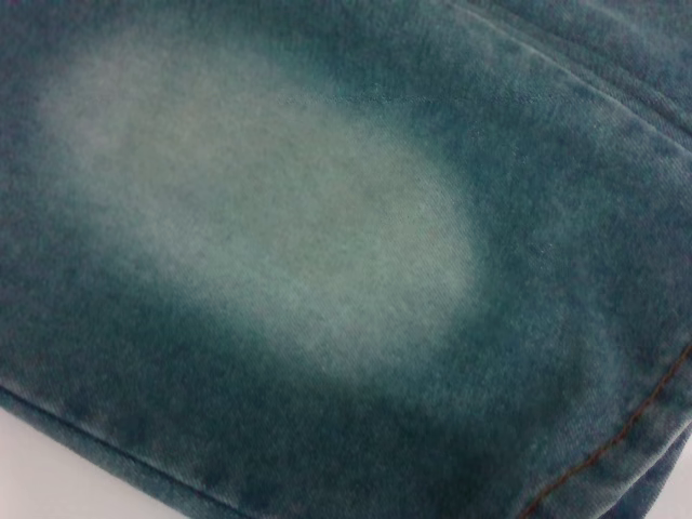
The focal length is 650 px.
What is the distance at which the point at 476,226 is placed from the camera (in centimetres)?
22.7

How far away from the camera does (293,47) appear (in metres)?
0.24

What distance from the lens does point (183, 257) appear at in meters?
0.23

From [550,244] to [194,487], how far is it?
0.465 feet

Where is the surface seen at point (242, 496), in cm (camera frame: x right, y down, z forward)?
(-3.5, 7.4, 20.6)

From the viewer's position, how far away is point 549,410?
0.21 metres

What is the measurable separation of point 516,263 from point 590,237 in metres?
0.03

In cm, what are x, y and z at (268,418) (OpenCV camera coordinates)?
(-2.7, 5.1, 21.2)

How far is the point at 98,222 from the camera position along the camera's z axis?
0.23m

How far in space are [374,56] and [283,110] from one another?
0.04 m

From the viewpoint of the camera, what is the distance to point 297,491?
20.6 centimetres

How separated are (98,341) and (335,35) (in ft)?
0.45

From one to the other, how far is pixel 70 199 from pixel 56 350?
54mm

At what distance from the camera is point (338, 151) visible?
0.772 ft

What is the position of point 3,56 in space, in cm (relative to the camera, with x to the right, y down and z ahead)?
(-13.2, -7.7, 24.9)

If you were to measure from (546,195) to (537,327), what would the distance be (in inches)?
1.86

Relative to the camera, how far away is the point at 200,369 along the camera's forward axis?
217 millimetres

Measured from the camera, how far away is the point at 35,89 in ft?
0.81
